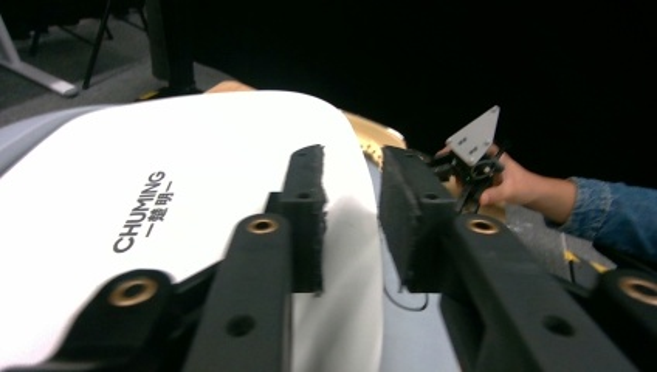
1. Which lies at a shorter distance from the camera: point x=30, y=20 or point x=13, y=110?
Point x=13, y=110
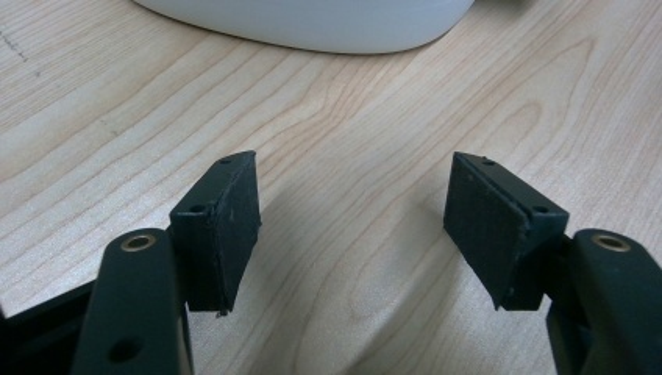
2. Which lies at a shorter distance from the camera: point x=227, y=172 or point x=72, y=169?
Point x=227, y=172
